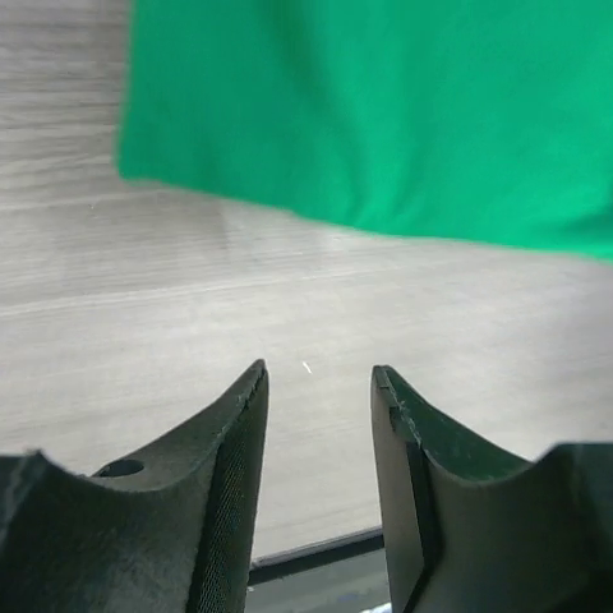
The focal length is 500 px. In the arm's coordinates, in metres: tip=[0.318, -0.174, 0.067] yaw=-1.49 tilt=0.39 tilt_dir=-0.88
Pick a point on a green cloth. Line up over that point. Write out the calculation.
Green cloth: pixel (499, 121)
Going straight down, the gripper lands at: (279, 275)
Gap right in the image ≈ 0.081 m
Gap up in the image ≈ 0.052 m
Image right, in the arm's axes = (cos(yaw), sin(yaw)) = (cos(-1.49), sin(-1.49)) = (0.081, -0.997)
Image up, in the arm's axes = (-sin(yaw), cos(yaw)) = (0.997, 0.081)
Move = gap right × image right + gap up × image up = 0.081 × (0.081, -0.997) + 0.052 × (0.997, 0.081) = (0.058, -0.077) m
Target = tip + move = (0.318, -0.174) + (0.058, -0.077) = (0.376, -0.251) m
Length of the move = √(0.058² + (-0.077)²) = 0.096 m
Lined up to begin with (within 0.02 m)? 0.096 ≥ 0.02, so no
